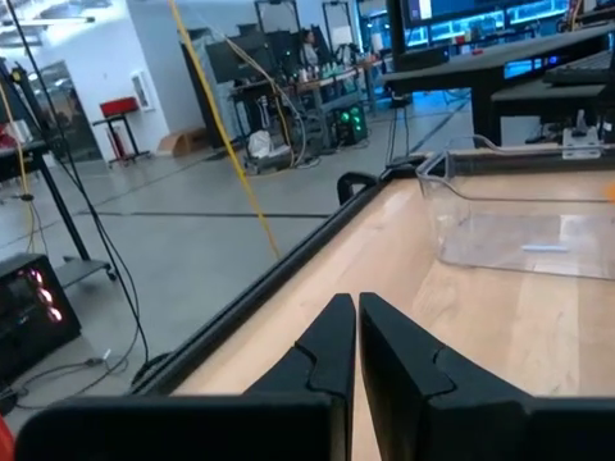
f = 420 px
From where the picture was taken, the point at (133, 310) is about 97.1 in away.
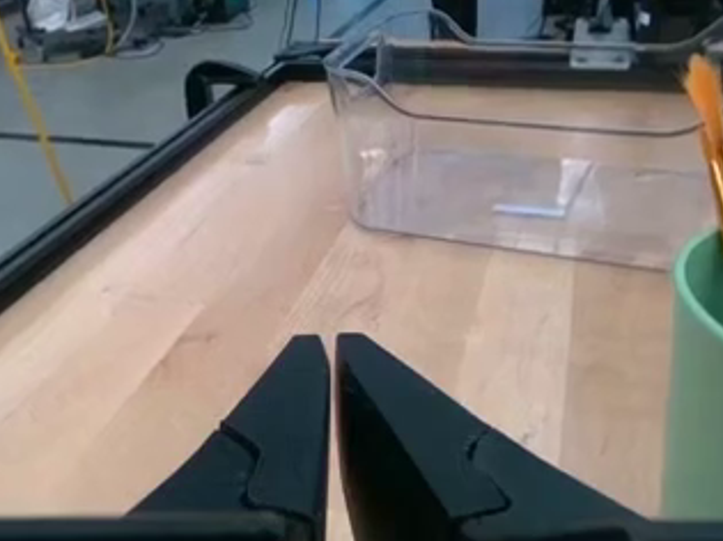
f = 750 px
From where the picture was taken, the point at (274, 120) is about 27.4 in away.
